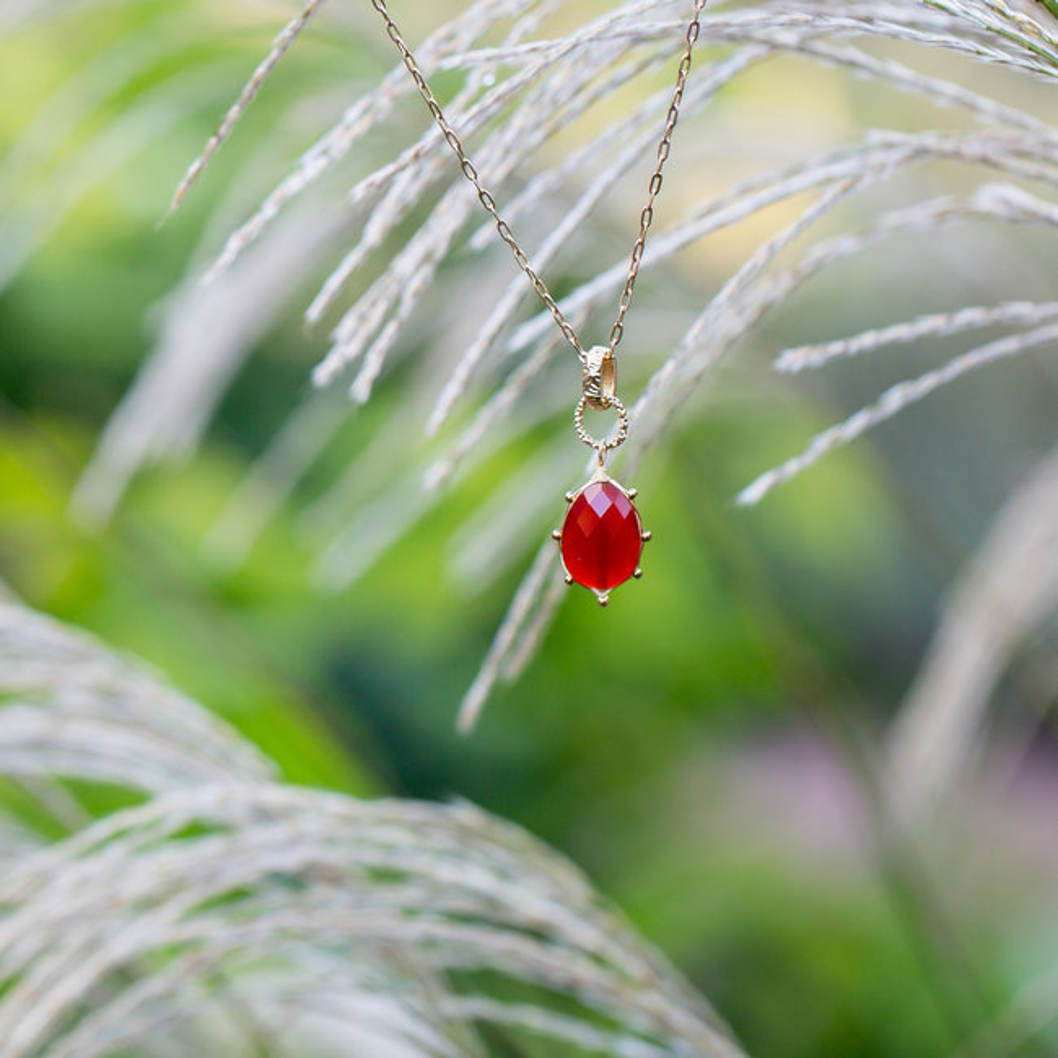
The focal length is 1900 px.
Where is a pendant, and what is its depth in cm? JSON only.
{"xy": [601, 536], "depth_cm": 23.2}
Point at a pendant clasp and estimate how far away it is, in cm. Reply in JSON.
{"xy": [599, 378], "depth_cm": 24.4}
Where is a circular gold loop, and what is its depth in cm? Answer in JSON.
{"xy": [601, 441], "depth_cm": 23.5}
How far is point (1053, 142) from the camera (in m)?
0.21
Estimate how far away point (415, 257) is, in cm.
21.5
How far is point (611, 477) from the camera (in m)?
0.24
